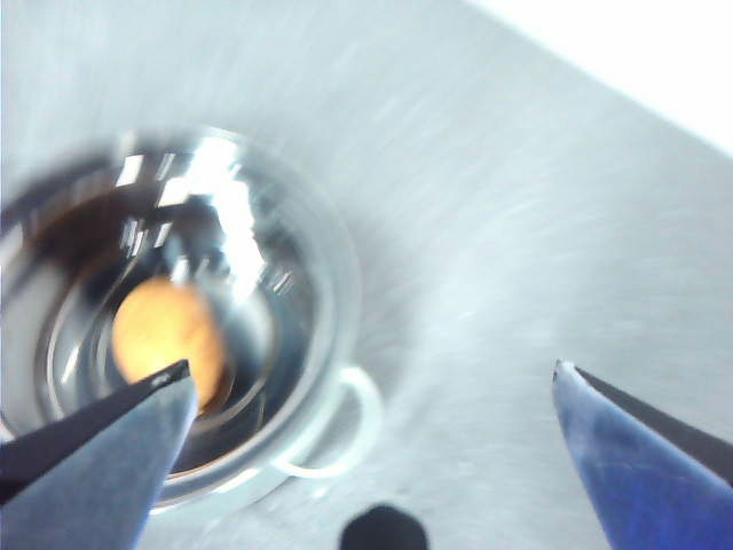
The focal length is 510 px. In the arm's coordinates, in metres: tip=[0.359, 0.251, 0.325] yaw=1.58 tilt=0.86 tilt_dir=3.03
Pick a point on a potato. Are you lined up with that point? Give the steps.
Potato: pixel (168, 335)
Going straight down, the gripper lands at: (312, 488)
Offset right in the picture ≈ -0.101 m
Offset up in the picture ≈ 0.078 m
Picture right, in the arm's axes = (cos(yaw), sin(yaw)) = (cos(1.58), sin(1.58)) = (-0.009, 1.000)
Picture up, in the arm's axes = (-sin(yaw), cos(yaw)) = (-1.000, -0.009)
Move = offset right × picture right + offset up × picture up = -0.101 × (-0.009, 1.000) + 0.078 × (-1.000, -0.009) = (-0.077, -0.102) m
Goal = tip + move = (0.359, 0.251) + (-0.077, -0.102) = (0.282, 0.149) m
Length of the move = √((-0.077)² + (-0.102)²) = 0.128 m
Lined up (within 0.02 m)? 0.128 ≥ 0.02, so no
